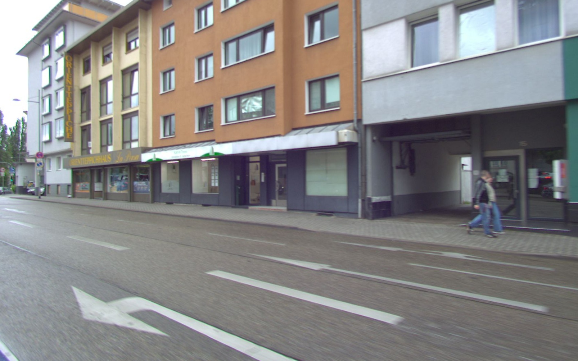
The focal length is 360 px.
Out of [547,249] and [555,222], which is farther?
[555,222]

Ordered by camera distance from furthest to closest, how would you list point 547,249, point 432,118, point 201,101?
1. point 201,101
2. point 432,118
3. point 547,249

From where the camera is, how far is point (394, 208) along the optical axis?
47.8ft

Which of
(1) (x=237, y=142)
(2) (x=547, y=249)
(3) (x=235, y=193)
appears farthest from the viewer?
(3) (x=235, y=193)

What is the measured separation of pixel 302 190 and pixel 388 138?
4046mm

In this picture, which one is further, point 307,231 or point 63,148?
point 63,148

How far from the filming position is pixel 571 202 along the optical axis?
440 inches

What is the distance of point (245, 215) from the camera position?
1545 cm

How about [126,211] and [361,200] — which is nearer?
[361,200]

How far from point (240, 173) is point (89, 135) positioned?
1879cm

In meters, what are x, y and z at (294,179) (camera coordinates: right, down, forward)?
(0.21, -0.04, 15.50)

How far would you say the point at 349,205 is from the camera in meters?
13.8

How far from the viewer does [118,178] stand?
87.4 feet

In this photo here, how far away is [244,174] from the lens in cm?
1856

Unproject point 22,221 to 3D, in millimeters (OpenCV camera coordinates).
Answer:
(-10144, 1529, 13232)

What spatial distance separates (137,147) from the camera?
73.1 feet

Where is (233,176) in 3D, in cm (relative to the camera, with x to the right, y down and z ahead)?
(-282, -20, 1802)

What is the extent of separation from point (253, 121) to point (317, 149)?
343cm

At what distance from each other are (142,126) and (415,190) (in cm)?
1721

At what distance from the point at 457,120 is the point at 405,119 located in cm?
216

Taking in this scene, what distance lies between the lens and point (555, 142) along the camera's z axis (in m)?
11.4

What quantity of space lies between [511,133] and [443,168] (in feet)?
25.4

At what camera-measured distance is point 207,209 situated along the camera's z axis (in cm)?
1846
